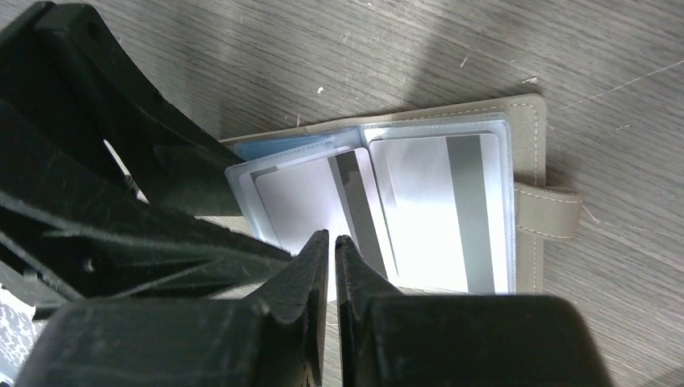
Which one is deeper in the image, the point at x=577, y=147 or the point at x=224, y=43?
Looking at the point at x=224, y=43 and the point at x=577, y=147, the one further back is the point at x=224, y=43.
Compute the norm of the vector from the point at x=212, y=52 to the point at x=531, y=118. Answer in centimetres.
The 3D distance between the point at x=212, y=52 and the point at x=531, y=118 comes to 14.6 centimeters.
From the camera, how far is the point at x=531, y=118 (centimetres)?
The distance from the camera to the point at x=531, y=118 is 13.8 centimeters.
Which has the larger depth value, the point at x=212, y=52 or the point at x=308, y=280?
Of the point at x=212, y=52 and the point at x=308, y=280, the more distant from the viewpoint is the point at x=212, y=52.
